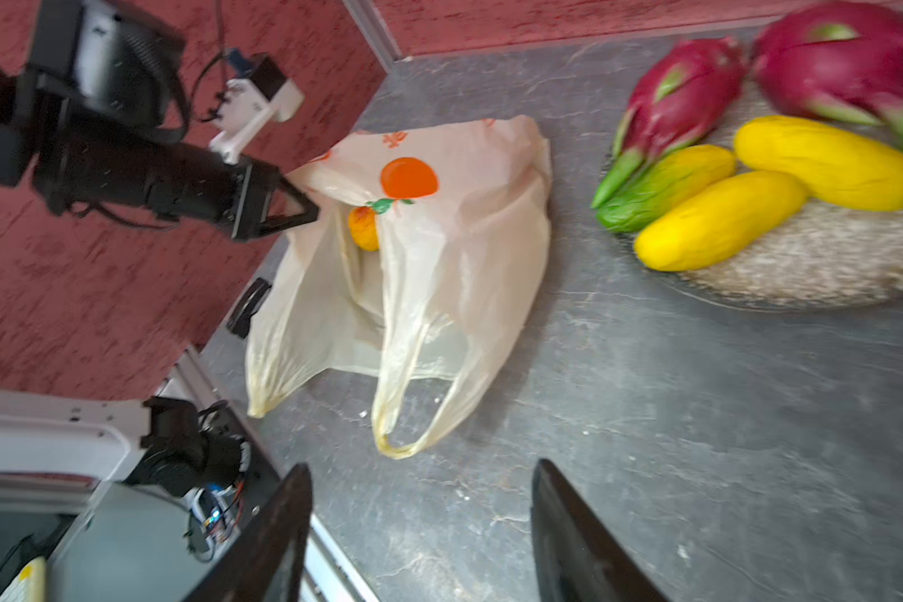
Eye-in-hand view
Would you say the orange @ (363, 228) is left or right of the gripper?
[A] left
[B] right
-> [A]
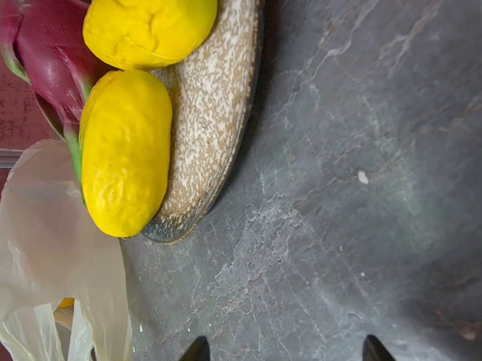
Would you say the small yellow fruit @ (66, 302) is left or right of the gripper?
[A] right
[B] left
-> [B]
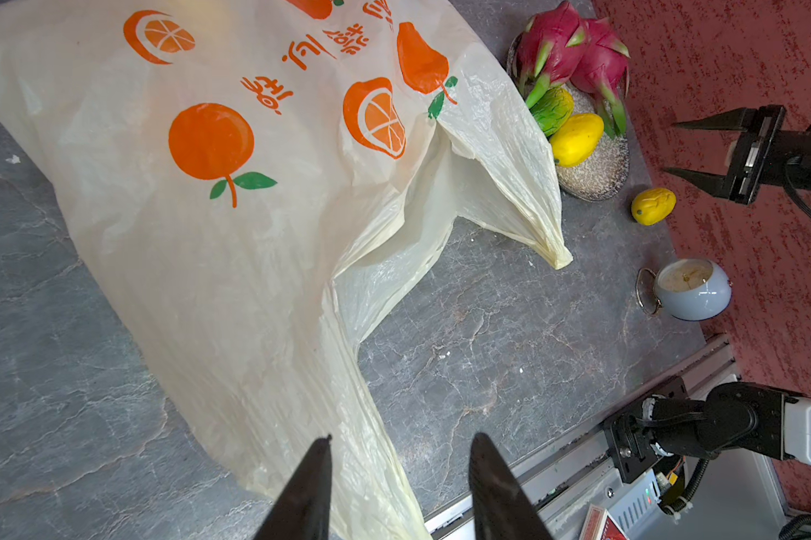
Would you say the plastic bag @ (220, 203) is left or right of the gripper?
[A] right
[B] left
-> [B]
